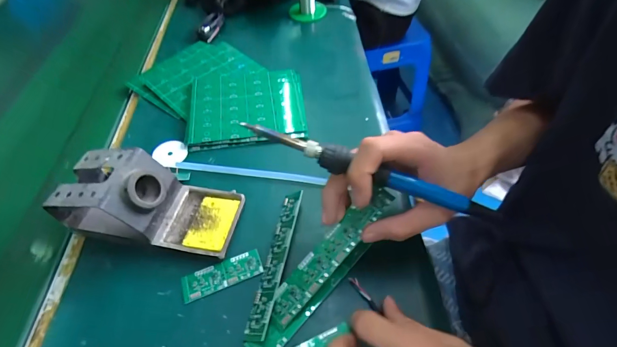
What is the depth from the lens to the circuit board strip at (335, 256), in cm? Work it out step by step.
Opposite edges: (385, 189), (272, 321)
Real span parallel to the image plane ≈ 14.6 cm
Span in pixels = √((385 − 272)² + (321 − 189)²) = 174 px
Focal length ≈ 320 px
Distance from the camera = focal length × real span ÷ span in pixels = 320 × 14.6 ÷ 174 = 26.9 cm
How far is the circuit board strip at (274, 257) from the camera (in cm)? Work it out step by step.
Opposite edges: (297, 192), (252, 342)
Real span parallel to the image plane ≈ 14.5 cm
Span in pixels = √((297 − 252)² + (342 − 192)²) = 157 px
Distance from the camera = focal length × real span ÷ span in pixels = 320 × 14.5 ÷ 157 = 29.6 cm
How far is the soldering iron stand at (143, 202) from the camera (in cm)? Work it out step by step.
Opposite edges: (56, 187), (236, 226)
Real span parallel to the image plane ≈ 17.4 cm
Span in pixels = √((236 − 56)² + (226 − 187)²) = 184 px
Distance from the camera = focal length × real span ÷ span in pixels = 320 × 17.4 ÷ 184 = 30.3 cm
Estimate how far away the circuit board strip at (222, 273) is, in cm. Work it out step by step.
Opposite edges: (182, 292), (261, 260)
Real span parallel to the image plane ≈ 7.8 cm
Span in pixels = √((261 − 182)² + (292 − 260)²) = 85 px
Distance from the camera = focal length × real span ÷ span in pixels = 320 × 7.8 ÷ 85 = 29.4 cm
